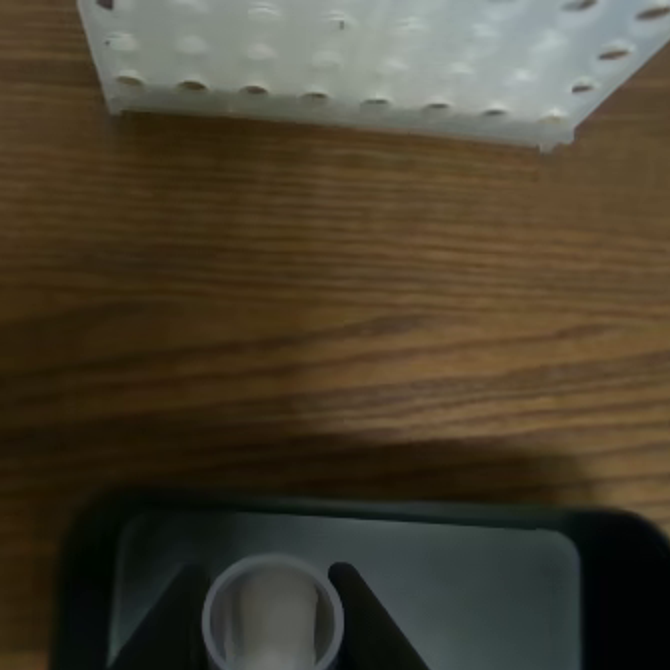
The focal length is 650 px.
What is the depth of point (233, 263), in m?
0.246
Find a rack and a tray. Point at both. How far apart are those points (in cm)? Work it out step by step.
Rack: pixel (339, 59), depth ≈ 21.9 cm
Tray: pixel (633, 599), depth ≈ 20.8 cm
Difference across the image ≈ 20.3 cm
Depth difference = 21.9 - 20.8 = 1.1 cm
Straight-line distance = √(difference across the image² + depth difference²) = √(20.3² + 1.1²) = 20.3 cm
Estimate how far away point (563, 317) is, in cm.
25.4
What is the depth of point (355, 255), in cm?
25.1
